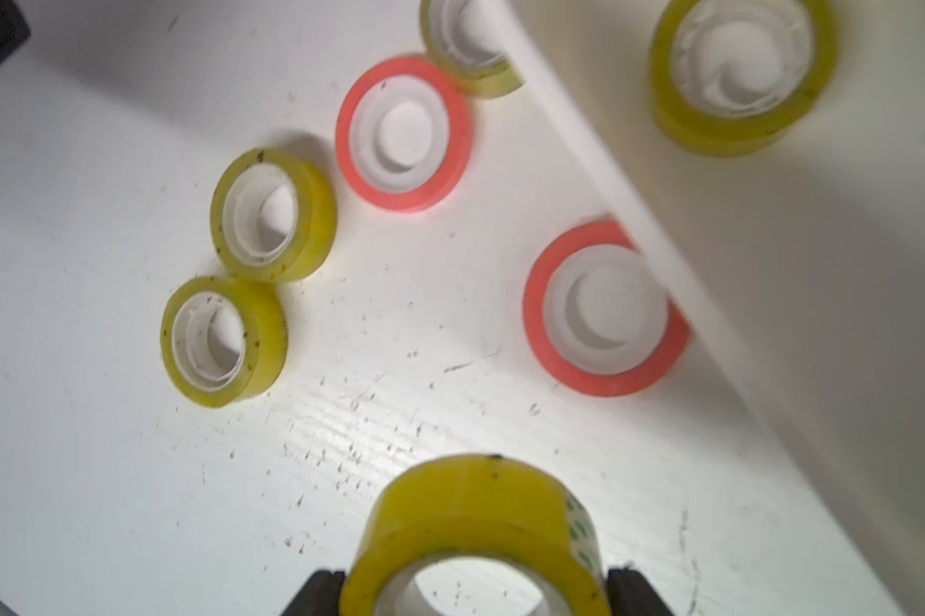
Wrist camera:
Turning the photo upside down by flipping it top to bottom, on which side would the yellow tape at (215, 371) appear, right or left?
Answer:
left
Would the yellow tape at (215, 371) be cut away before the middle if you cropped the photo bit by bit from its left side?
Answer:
yes
